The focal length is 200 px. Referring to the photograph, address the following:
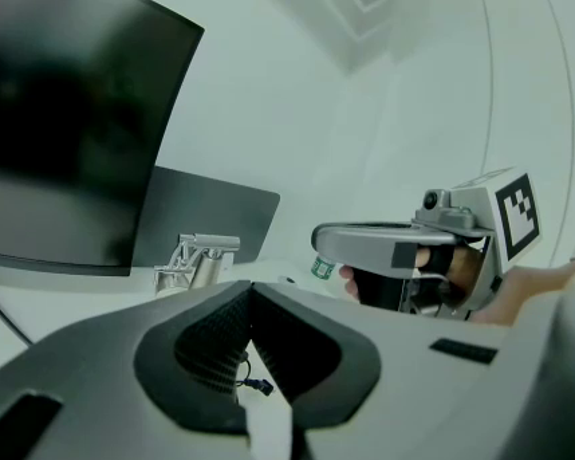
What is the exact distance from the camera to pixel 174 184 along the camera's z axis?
0.369 m

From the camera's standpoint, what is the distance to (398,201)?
0.680m

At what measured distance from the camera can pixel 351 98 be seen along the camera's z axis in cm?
69.2

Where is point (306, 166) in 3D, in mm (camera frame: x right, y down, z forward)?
(71, -221, 699)

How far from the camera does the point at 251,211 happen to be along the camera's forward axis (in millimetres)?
547

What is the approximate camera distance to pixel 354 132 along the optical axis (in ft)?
2.337

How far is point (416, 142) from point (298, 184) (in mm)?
444

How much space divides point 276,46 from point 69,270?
67.6cm

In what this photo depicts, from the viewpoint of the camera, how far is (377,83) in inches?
25.21

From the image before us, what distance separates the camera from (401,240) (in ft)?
0.446

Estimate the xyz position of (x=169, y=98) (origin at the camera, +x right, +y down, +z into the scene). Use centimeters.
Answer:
(-13.5, -15.1, 17.7)

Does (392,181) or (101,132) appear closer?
(101,132)

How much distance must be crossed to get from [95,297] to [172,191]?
0.852ft

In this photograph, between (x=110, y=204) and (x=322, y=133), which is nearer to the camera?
(x=110, y=204)

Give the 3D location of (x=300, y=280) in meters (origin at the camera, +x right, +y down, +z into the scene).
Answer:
(0.048, 0.177, 0.716)

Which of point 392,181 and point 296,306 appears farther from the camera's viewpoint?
point 392,181

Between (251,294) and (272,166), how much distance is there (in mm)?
536

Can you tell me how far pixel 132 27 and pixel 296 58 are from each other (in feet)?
1.714

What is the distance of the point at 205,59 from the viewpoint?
323 mm

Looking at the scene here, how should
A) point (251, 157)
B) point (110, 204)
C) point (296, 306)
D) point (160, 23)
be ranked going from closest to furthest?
point (296, 306) → point (160, 23) → point (110, 204) → point (251, 157)

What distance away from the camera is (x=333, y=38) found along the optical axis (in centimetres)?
53.1

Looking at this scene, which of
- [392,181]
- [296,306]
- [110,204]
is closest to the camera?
[296,306]
